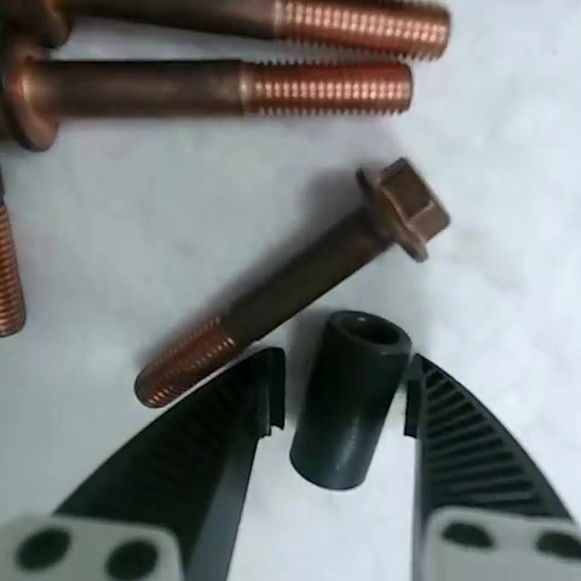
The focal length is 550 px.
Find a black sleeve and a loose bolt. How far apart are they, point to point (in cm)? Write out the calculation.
Black sleeve: at (351, 401), depth: about 11.9 cm
Loose bolt: at (298, 285), depth: about 11.6 cm
Offset in the image plane: about 2.8 cm
Depth offset = 11.9 - 11.6 = 0.3 cm
Distance = sqrt(offset in the image plane^2 + depth offset^2) = sqrt(2.8^2 + 0.3^2) = 2.8 cm
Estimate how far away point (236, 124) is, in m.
0.113
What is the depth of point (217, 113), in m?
0.105
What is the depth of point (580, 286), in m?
0.123
